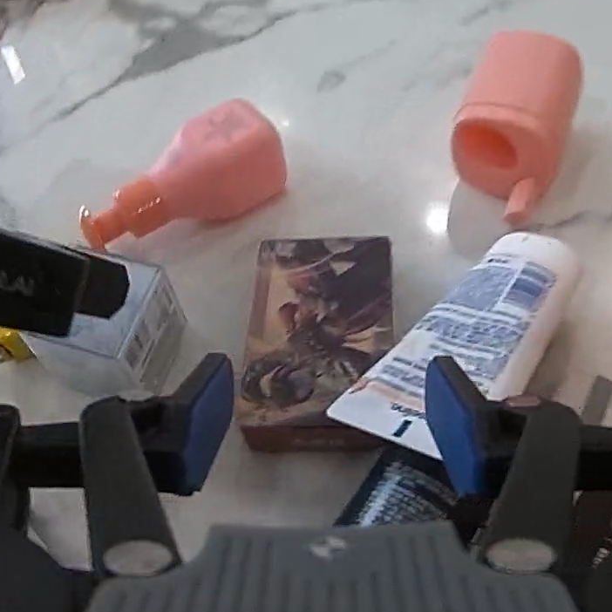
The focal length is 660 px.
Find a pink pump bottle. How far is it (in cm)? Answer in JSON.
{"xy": [207, 165], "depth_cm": 29.4}
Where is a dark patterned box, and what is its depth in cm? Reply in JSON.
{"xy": [321, 335], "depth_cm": 24.5}
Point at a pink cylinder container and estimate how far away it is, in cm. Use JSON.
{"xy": [517, 125], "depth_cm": 27.7}
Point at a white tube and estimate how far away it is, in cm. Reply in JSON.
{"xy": [469, 326], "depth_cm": 22.6}
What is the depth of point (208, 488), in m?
0.231
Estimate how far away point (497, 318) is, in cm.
22.6
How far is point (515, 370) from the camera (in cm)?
20.7
